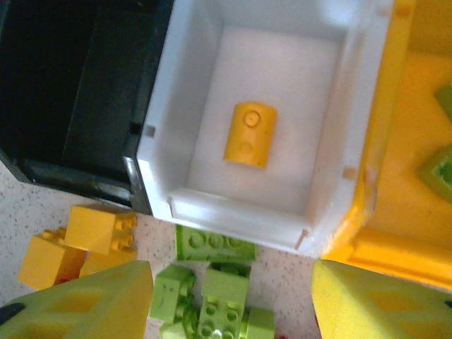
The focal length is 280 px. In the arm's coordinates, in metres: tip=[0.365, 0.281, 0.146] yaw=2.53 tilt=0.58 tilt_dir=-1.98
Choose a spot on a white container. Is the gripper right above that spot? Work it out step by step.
White container: at (233, 208)
Spot straight below the gripper: (249, 238)
Error right in the picture ≈ -0.011 m
Error up in the picture ≈ 0.021 m
Picture right, in the arm's axes = (cos(yaw), sin(yaw)) = (cos(2.53), sin(2.53)) = (-0.819, 0.574)
Picture up, in the arm's axes = (-sin(yaw), cos(yaw)) = (-0.574, -0.819)
Move = error right × picture right + error up × picture up = -0.011 × (-0.819, 0.574) + 0.021 × (-0.574, -0.819) = (-0.003, -0.024) m
Goal = tip + move = (0.365, 0.281) + (-0.003, -0.024) = (0.362, 0.257) m
Distance to move = √((-0.003)² + (-0.024)²) = 0.024 m
Lined up (within 0.02 m)? 0.024 ≥ 0.02, so no
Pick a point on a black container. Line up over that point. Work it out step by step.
Black container: at (70, 92)
Spot straight below the gripper: (249, 238)
Error right in the picture ≈ -0.159 m
Error up in the picture ≈ 0.123 m
Picture right, in the arm's axes = (cos(yaw), sin(yaw)) = (cos(2.53), sin(2.53)) = (-0.819, 0.574)
Picture up, in the arm's axes = (-sin(yaw), cos(yaw)) = (-0.574, -0.819)
Move = error right × picture right + error up × picture up = -0.159 × (-0.819, 0.574) + 0.123 × (-0.574, -0.819) = (0.060, -0.192) m
Goal = tip + move = (0.365, 0.281) + (0.060, -0.192) = (0.425, 0.089) m
Distance to move = √(0.060² + (-0.192)²) = 0.201 m
Lined up already (within 0.02 m)? 0.201 ≥ 0.02, so no
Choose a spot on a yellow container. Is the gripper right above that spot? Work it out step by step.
Yellow container: at (395, 141)
Spot straight below the gripper: (249, 238)
Error right in the picture ≈ 0.111 m
Error up in the picture ≈ 0.069 m
Picture right, in the arm's axes = (cos(yaw), sin(yaw)) = (cos(2.53), sin(2.53)) = (-0.819, 0.574)
Picture up, in the arm's axes = (-sin(yaw), cos(yaw)) = (-0.574, -0.819)
Move = error right × picture right + error up × picture up = 0.111 × (-0.819, 0.574) + 0.069 × (-0.574, -0.819) = (-0.131, 0.007) m
Goal = tip + move = (0.365, 0.281) + (-0.131, 0.007) = (0.234, 0.288) m
Distance to move = √((-0.131)² + 0.007²) = 0.131 m
Lined up (within 0.02 m)? 0.131 ≥ 0.02, so no
